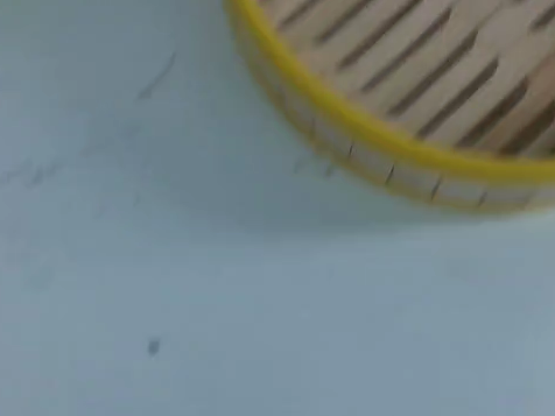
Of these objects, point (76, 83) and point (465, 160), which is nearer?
point (465, 160)

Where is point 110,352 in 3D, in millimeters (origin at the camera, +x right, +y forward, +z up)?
(-65, 414, -57)

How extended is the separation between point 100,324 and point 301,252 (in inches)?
3.29

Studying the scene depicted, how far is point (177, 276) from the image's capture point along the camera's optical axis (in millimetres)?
420

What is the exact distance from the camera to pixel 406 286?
419mm

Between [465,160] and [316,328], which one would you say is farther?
[316,328]

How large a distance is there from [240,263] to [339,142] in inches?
2.53

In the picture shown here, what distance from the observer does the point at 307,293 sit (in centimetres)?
41.8

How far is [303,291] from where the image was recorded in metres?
0.419

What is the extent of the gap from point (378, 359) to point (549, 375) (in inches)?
2.70

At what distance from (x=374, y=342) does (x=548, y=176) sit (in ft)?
0.319

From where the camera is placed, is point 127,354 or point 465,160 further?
point 127,354

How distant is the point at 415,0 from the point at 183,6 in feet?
0.320

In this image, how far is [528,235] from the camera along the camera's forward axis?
0.423 metres

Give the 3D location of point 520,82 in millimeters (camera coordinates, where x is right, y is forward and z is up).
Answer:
(95, 407, 49)

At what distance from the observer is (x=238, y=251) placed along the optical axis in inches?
16.64

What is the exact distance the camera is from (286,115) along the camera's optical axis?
0.427 meters

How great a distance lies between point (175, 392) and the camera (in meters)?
0.410

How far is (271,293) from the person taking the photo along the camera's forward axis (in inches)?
16.48

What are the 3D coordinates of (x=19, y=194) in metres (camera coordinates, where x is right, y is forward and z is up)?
(-0.102, 0.428, 0.005)

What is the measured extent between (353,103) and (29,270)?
0.471 feet
